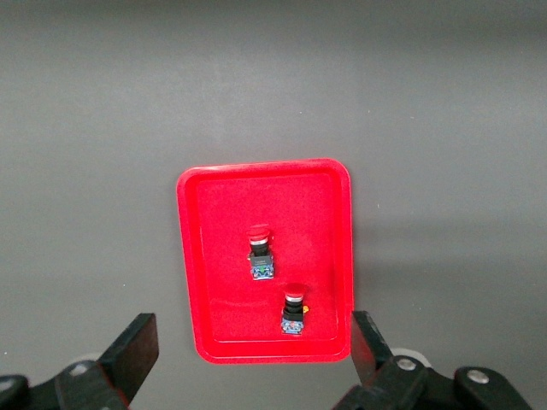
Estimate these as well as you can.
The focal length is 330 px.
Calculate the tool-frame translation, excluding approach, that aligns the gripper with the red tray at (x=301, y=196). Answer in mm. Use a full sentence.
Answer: In the gripper's own frame, pointing the fingers straight at the red tray at (x=301, y=196) calls for a shift of 50 millimeters right and 49 millimeters up.
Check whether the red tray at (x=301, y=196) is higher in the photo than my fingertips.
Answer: Yes.
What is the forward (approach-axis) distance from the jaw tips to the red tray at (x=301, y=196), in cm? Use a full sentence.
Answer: The axial distance from the jaws to the red tray at (x=301, y=196) is 37.0 centimeters.
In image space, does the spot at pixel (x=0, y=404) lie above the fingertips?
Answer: No.
